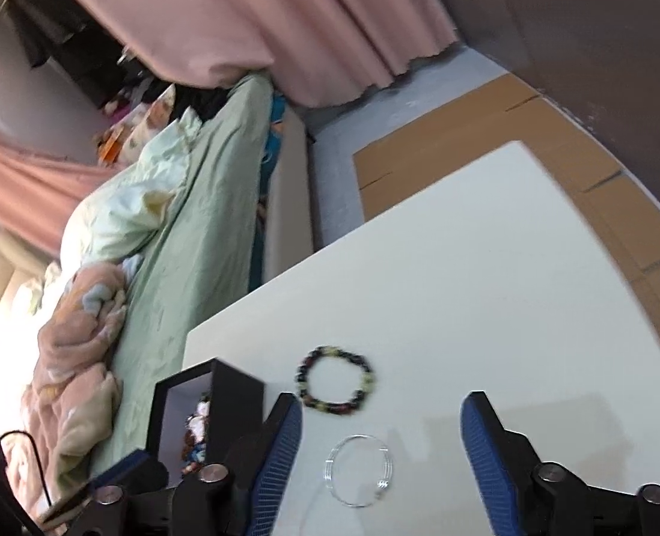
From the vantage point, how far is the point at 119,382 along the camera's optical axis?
0.518 metres

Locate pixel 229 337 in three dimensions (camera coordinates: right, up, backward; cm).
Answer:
(-10.9, -7.2, -38.5)

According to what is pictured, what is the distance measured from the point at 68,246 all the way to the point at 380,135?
153.4 centimetres

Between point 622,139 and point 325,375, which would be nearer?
point 325,375

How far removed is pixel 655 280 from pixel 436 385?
57.8 cm

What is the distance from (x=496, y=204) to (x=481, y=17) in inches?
44.57

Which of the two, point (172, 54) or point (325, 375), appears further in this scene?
point (172, 54)

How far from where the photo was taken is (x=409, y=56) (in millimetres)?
1379

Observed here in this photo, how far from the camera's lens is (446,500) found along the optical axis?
0.167 metres

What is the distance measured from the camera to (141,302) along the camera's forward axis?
645 millimetres

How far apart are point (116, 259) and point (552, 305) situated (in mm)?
903

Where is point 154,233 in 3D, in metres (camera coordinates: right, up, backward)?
(-0.428, 0.092, -0.828)

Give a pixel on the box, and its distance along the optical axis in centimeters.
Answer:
(230, 406), 26.7 centimeters

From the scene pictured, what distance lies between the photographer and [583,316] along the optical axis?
172 millimetres

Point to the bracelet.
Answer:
(336,380)

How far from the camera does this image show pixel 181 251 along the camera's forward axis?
0.638 metres

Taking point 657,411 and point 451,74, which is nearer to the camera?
point 657,411

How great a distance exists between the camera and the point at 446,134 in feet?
3.534

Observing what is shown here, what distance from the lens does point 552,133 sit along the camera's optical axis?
0.813 m
